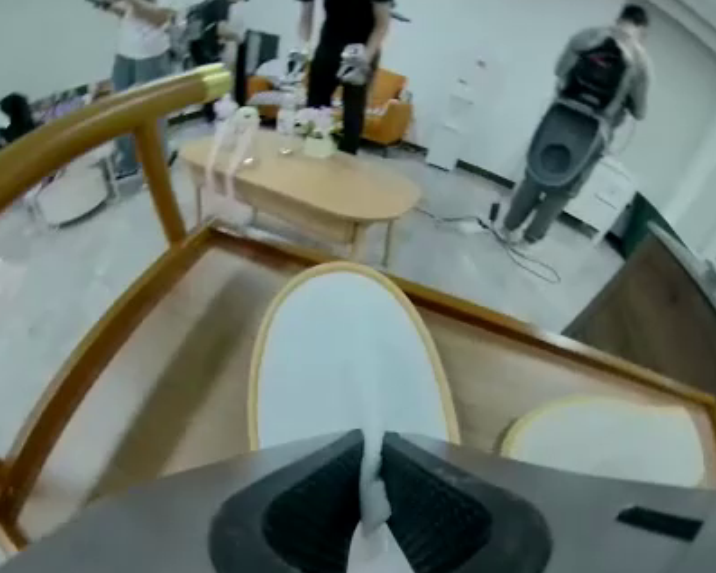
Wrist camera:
In this picture, how far from the camera is the oval wooden table at <307, 190>? Give it in m.
Answer: ~0.82 m
Where along the depth axis is pixel <128, 213>, counting from the camera? Give it in m.
Answer: ~1.31 m
In this picture, how far from the camera is pixel <460, 148>? Give it in m.
Answer: ~2.38 m
